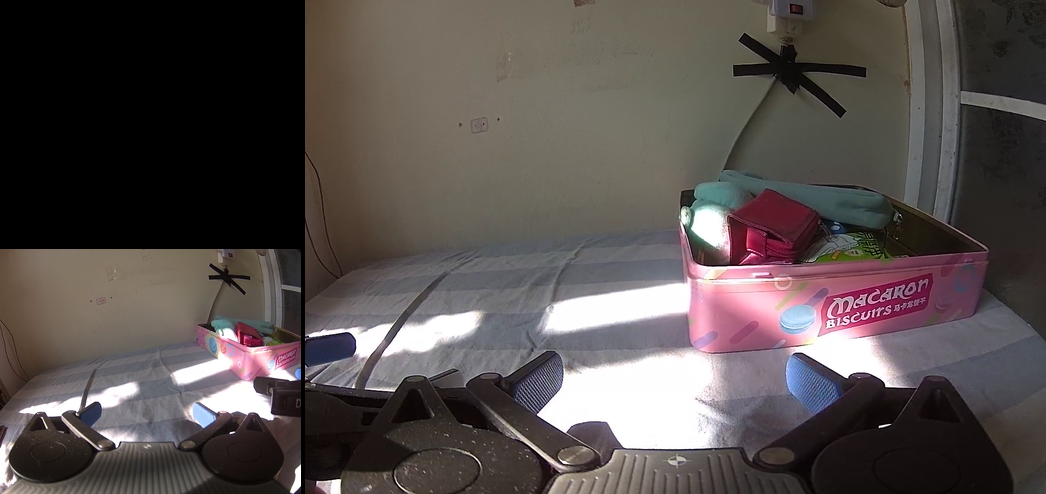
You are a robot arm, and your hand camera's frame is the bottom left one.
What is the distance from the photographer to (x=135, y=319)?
0.457 m

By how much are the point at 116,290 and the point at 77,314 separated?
16.4cm

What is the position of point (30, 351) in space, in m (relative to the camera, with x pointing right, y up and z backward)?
(-0.527, 0.089, -0.466)

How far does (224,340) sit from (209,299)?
0.838ft

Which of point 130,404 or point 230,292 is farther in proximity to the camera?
point 230,292

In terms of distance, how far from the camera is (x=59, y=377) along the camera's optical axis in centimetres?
41.2

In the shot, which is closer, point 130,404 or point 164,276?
point 130,404

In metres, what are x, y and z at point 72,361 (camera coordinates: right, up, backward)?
(-0.300, 0.038, -0.515)

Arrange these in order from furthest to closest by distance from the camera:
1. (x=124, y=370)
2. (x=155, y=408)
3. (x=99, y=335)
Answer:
1. (x=99, y=335)
2. (x=124, y=370)
3. (x=155, y=408)

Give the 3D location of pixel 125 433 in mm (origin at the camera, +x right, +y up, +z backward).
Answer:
(-30, -88, -184)

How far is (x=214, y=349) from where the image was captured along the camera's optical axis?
0.333 metres

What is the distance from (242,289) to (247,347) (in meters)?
0.410

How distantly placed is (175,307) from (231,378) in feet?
1.029

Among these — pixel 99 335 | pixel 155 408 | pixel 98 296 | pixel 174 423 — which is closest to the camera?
pixel 174 423

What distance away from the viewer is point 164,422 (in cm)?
19.1

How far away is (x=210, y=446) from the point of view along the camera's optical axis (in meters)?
0.055

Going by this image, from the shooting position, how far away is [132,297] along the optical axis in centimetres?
41.8

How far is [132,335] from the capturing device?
0.484 m

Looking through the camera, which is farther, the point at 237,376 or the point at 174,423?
the point at 237,376

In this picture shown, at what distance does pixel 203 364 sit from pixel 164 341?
214mm

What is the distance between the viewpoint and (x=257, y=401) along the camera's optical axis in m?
0.175

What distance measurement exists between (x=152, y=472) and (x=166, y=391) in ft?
0.708

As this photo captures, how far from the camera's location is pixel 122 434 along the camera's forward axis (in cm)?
18.2
